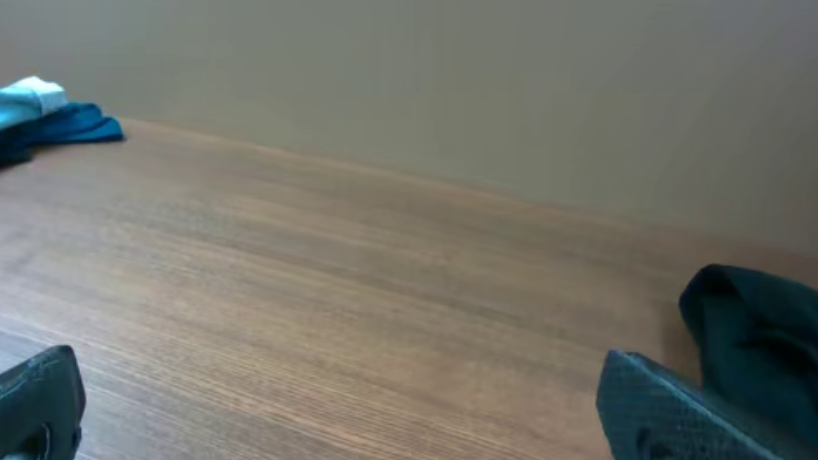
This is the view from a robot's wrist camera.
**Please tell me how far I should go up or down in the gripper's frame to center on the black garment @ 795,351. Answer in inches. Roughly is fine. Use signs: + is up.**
-6

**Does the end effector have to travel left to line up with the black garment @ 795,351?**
No

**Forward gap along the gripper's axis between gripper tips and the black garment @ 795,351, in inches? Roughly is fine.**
7

